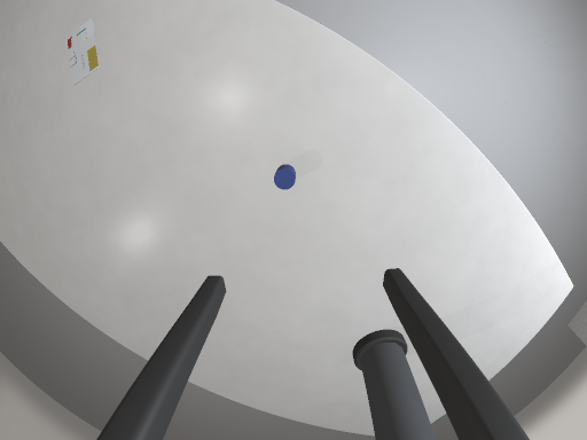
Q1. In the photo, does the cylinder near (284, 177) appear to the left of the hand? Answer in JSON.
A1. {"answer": true}

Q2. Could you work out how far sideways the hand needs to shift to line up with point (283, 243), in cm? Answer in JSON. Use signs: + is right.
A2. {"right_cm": -1.9}

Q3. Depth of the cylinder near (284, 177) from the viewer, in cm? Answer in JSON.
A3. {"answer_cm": 26.7}

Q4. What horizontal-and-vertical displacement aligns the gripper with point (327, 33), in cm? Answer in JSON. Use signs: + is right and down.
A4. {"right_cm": 2.9, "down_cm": -15.9}

